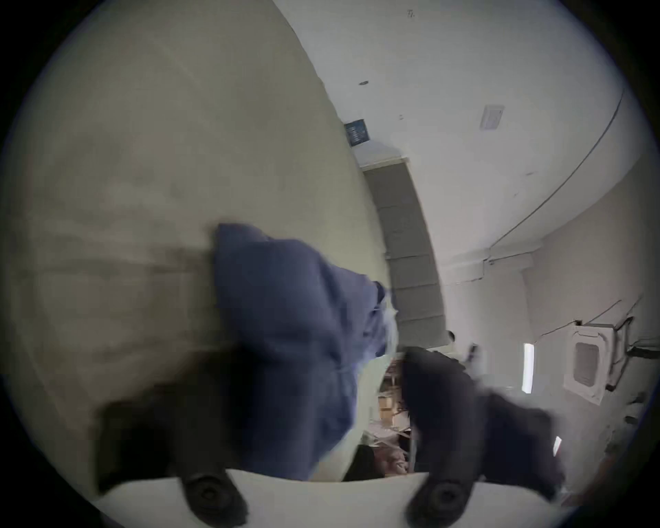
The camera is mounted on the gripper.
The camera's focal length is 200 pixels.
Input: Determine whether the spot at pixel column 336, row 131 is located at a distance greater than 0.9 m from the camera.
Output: No.
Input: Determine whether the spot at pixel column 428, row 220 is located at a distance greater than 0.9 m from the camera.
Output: Yes.
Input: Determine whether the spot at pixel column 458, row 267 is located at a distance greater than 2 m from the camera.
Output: Yes.
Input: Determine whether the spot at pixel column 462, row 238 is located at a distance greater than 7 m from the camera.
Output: No.
